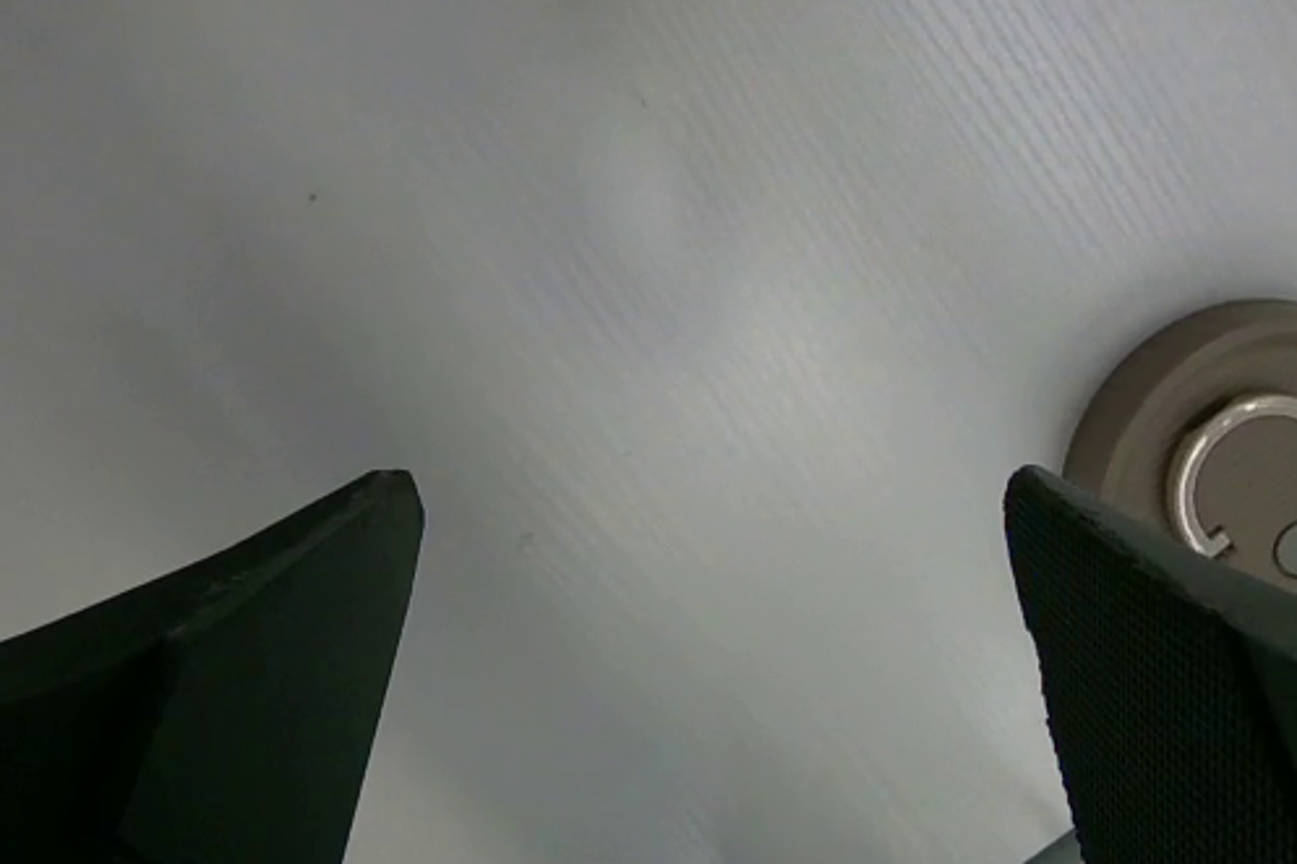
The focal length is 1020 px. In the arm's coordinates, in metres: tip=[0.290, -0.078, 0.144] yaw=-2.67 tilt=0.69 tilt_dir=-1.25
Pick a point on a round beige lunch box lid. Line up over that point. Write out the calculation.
Round beige lunch box lid: at (1295, 356)
Spot straight below the gripper: (649, 344)
Gap right in the picture ≈ 0.184 m
Gap up in the picture ≈ -0.006 m
Picture right, in the arm's axes = (cos(yaw), sin(yaw)) = (cos(-2.67), sin(-2.67)) = (-0.891, -0.454)
Picture up, in the arm's axes = (-sin(yaw), cos(yaw)) = (0.454, -0.891)
Move = gap right × picture right + gap up × picture up = 0.184 × (-0.891, -0.454) + (-0.006) × (0.454, -0.891) = (-0.167, -0.078) m
Goal = tip + move = (0.290, -0.078) + (-0.167, -0.078) = (0.123, -0.156) m
Distance to move = √((-0.167)² + (-0.078)²) = 0.184 m
Lined up before the move (within 0.02 m)? 0.184 ≥ 0.02, so no
